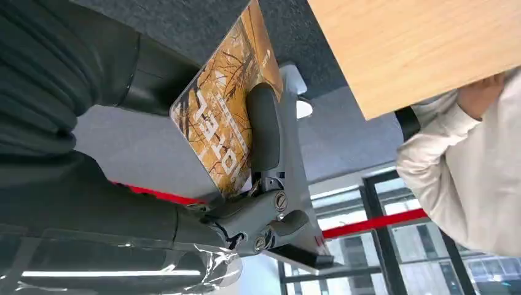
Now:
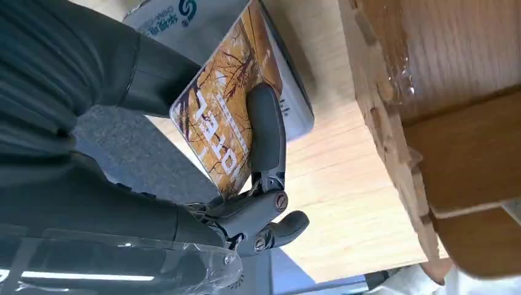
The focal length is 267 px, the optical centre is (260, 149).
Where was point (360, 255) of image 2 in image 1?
[416, 78]
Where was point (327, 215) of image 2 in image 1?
[397, 12]
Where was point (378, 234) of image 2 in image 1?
[441, 41]
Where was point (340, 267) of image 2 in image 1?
[392, 96]
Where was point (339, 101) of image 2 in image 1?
out of view
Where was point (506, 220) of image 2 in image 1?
out of view
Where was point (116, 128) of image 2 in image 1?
[128, 23]
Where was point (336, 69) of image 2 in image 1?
out of view
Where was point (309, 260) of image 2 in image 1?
[365, 88]
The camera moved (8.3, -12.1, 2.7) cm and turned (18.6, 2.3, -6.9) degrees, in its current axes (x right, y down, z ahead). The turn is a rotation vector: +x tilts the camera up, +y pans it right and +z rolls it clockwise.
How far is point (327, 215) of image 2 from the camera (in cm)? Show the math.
In image 1: (397, 12)
Lens distortion: small
Without the rotation = (397, 12) rotated by (-18.6, -2.3, 6.9) degrees = (381, 124)
Disparity in y = 124 - 215 = -91 px
Pixels from centre = 124 - 149 = -25 px
Depth = (focal length · move down - pixels from centre · move ahead) / disparity = (267 · (-12.1) - (-25) · 2.7) / (-91) = (-3230.7 - (-67.5)) / (-91) = -3163.2 / (-91) = 34.8 cm
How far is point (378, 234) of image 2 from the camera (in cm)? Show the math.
In image 1: (441, 41)
Lens distortion: small
Without the rotation = (441, 41) rotated by (-18.6, -2.3, 6.9) degrees = (421, 154)
Disparity in y = 154 - 234 = -80 px
Pixels from centre = 154 - 149 = 5 px
Depth = (focal length · move down - pixels from centre · move ahead) / disparity = (267 · (-12.1) - 5 · 2.7) / (-80) = (-3230.7 - 13.5) / (-80) = -3244.2 / (-80) = 40.6 cm
